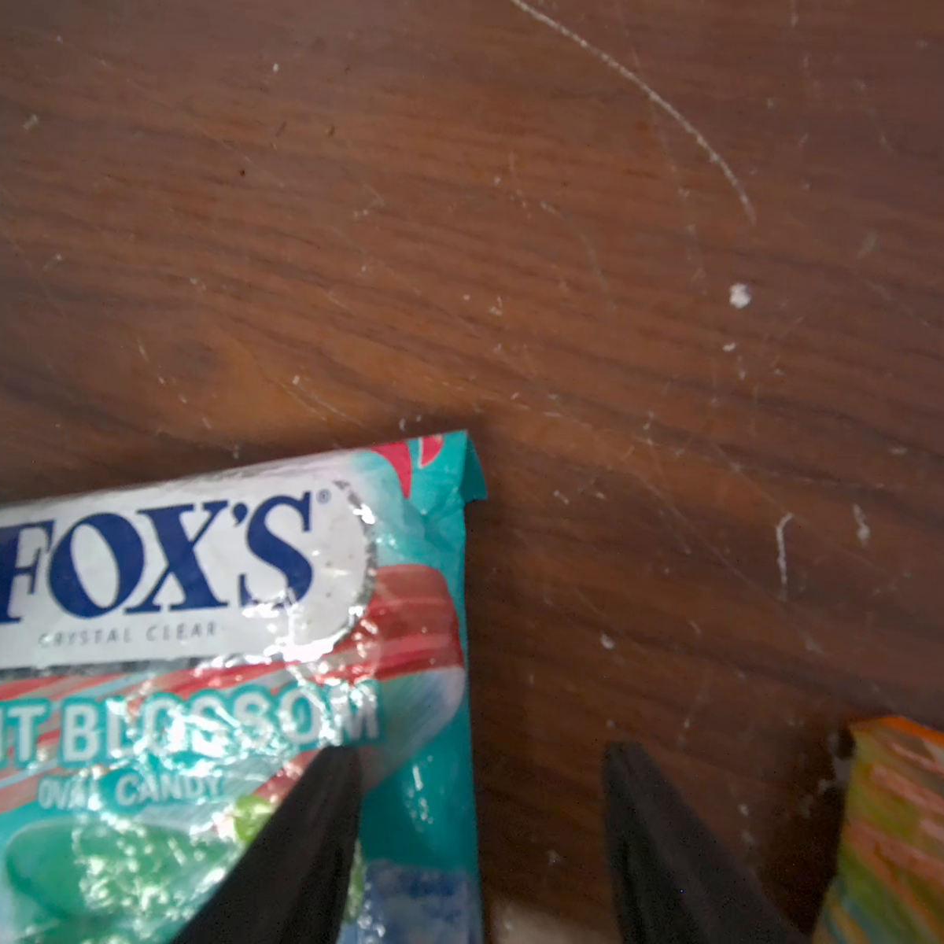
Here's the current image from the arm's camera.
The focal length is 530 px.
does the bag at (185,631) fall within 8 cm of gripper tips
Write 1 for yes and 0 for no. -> 1
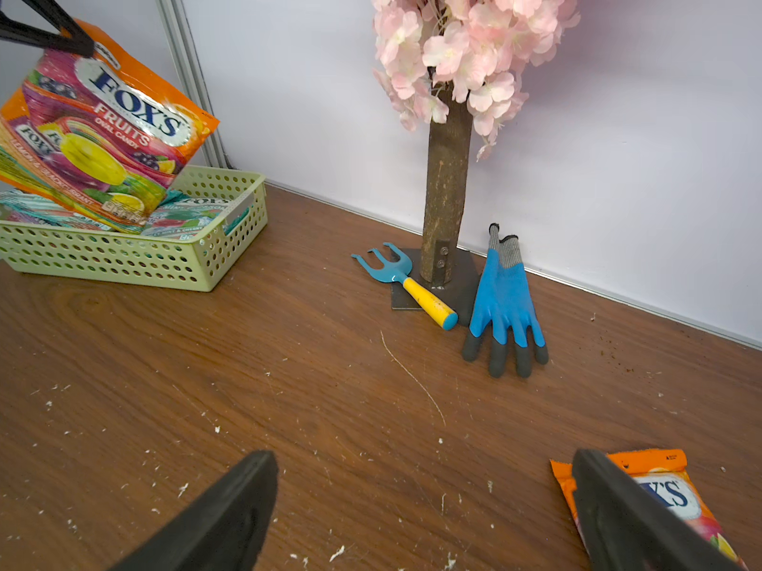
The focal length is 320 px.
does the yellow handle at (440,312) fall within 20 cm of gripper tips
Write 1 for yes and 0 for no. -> 0
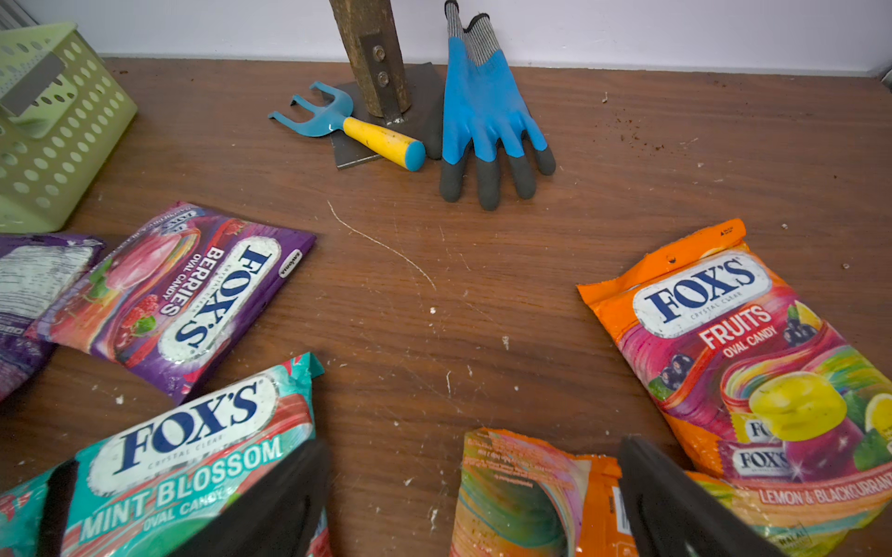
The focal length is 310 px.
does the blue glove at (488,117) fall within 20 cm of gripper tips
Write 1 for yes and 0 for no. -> 0
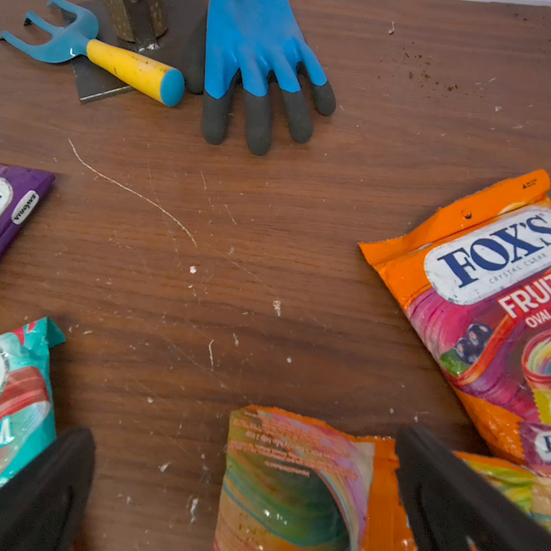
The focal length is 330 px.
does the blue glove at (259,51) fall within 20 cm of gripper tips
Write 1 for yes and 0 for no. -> 0
